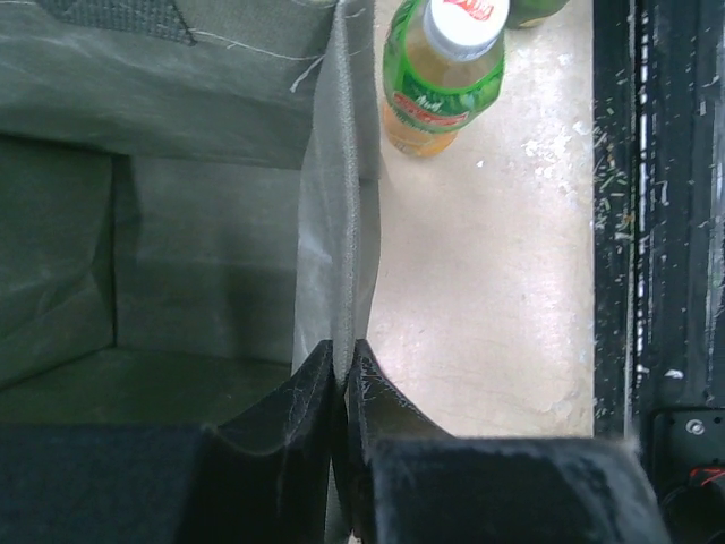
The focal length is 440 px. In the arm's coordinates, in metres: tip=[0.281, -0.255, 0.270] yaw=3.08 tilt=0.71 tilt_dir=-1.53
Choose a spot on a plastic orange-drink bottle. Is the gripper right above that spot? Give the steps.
Plastic orange-drink bottle: at (444, 44)
Spot straight below the gripper: (380, 269)
Gap right in the picture ≈ 0.035 m
Gap up in the picture ≈ 0.113 m
Picture right, in the arm's axes = (cos(yaw), sin(yaw)) = (cos(3.08), sin(3.08)) = (-0.998, 0.062)
Picture up, in the arm's axes = (-sin(yaw), cos(yaw)) = (-0.062, -0.998)
Move = gap right × picture right + gap up × picture up = 0.035 × (-0.998, 0.062) + 0.113 × (-0.062, -0.998) = (-0.042, -0.111) m
Goal = tip + move = (0.281, -0.255) + (-0.042, -0.111) = (0.239, -0.366) m
Distance to move = √((-0.042)² + (-0.111)²) = 0.119 m
Lined up (within 0.02 m)? 0.119 ≥ 0.02, so no
